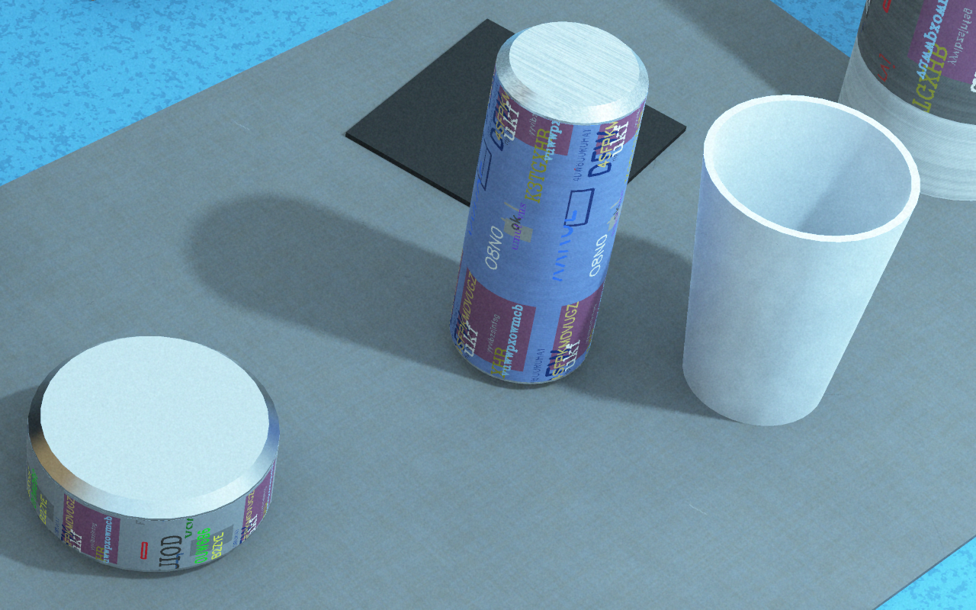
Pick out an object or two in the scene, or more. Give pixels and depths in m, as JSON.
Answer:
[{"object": "cup", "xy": [776, 277], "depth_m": 1.014}]

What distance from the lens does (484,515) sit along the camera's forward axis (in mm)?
1026

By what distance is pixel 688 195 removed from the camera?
1164mm

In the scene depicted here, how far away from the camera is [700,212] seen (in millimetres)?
1034

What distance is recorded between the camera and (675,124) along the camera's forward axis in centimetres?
119.0

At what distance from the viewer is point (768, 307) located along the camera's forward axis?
102.6cm

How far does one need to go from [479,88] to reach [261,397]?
0.23 meters

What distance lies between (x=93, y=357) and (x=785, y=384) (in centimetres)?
24.9

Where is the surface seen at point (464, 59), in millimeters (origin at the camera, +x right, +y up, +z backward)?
(-10, 101, -1202)

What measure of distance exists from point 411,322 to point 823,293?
6.38 inches

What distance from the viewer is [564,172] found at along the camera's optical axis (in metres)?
1.00

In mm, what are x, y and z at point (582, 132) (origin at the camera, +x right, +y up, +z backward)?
(32, 58, -986)

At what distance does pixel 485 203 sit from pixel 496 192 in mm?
10

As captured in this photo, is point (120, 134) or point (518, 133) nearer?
point (518, 133)

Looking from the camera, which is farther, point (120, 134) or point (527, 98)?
point (120, 134)

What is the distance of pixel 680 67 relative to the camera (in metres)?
1.22

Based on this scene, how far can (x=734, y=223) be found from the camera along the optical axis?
3.309 feet

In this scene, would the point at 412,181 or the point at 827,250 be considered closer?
the point at 827,250
